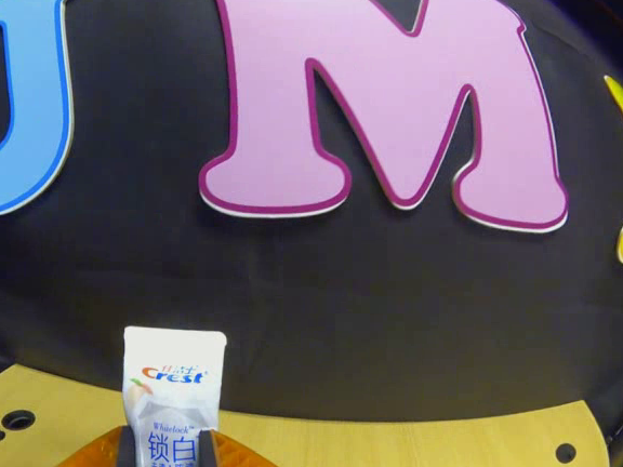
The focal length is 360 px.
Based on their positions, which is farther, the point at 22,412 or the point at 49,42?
the point at 22,412

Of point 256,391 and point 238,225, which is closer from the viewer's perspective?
point 238,225

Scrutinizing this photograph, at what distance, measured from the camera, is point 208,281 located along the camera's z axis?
0.322m

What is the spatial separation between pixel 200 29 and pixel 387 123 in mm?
173

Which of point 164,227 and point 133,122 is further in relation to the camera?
point 164,227

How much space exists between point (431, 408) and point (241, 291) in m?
0.345

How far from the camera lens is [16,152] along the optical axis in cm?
23.7

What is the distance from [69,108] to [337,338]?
0.370 m

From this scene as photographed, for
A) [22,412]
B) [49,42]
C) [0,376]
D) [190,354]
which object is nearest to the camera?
[190,354]

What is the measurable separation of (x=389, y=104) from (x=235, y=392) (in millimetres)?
417

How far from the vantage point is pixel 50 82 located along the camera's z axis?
22.5cm

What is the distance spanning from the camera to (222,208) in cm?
28.5

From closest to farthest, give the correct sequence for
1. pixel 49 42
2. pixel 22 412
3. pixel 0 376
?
1. pixel 49 42
2. pixel 22 412
3. pixel 0 376

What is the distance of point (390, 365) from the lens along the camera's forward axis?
385 mm

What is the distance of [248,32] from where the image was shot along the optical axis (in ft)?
0.804

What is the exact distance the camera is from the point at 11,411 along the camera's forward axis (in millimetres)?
304

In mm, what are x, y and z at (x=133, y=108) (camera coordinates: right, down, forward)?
(-137, -126, 250)

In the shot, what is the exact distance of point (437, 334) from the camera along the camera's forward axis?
366 millimetres

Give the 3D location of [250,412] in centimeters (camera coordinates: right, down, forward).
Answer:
(-6.8, 28.7, 43.4)

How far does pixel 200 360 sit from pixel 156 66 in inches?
10.25

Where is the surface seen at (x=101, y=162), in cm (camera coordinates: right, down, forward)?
(-17.9, -7.8, 26.3)

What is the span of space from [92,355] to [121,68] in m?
0.409

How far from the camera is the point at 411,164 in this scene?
0.286 metres
